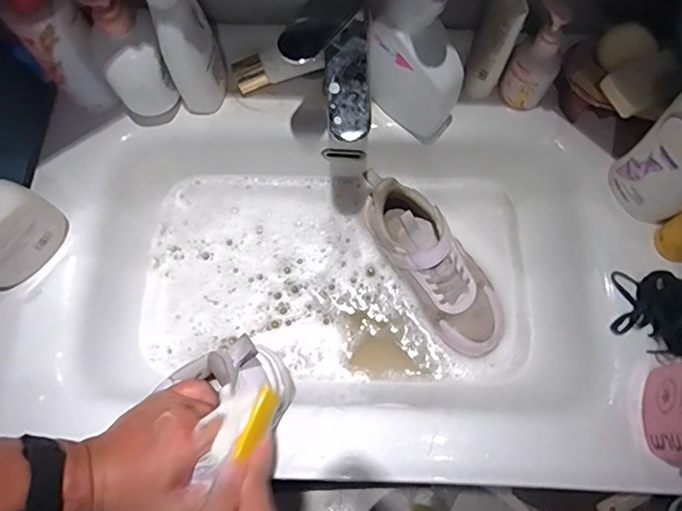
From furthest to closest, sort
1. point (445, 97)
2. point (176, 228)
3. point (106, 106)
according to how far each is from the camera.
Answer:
point (176, 228)
point (106, 106)
point (445, 97)

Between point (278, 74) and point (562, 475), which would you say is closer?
point (562, 475)

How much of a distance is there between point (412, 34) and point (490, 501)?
3.708 feet

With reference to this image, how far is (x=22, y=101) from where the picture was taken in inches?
22.42

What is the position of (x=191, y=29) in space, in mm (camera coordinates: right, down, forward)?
(-149, -227, 507)

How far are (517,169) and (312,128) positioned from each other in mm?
268

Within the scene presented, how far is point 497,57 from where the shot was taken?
1.752 feet

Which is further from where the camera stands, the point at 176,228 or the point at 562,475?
the point at 176,228

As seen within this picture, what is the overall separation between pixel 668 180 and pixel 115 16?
0.566 meters

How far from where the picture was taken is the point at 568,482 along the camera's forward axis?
1.616 feet

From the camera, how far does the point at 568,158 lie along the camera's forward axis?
2.052 feet

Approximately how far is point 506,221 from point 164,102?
1.469 feet

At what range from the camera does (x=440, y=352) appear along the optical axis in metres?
0.616

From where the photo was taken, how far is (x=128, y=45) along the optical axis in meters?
0.515

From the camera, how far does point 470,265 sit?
0.622 m

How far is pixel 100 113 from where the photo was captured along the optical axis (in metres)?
0.611

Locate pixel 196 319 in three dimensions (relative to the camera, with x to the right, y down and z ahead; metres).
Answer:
(-0.175, 0.077, 0.640)

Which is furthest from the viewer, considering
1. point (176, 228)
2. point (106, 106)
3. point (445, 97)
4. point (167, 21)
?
point (176, 228)

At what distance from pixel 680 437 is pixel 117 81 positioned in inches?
24.89

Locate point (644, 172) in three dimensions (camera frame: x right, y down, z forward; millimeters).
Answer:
(311, -86, 520)

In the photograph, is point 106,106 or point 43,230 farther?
point 106,106

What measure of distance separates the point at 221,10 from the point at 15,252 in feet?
1.171

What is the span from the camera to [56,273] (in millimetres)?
561
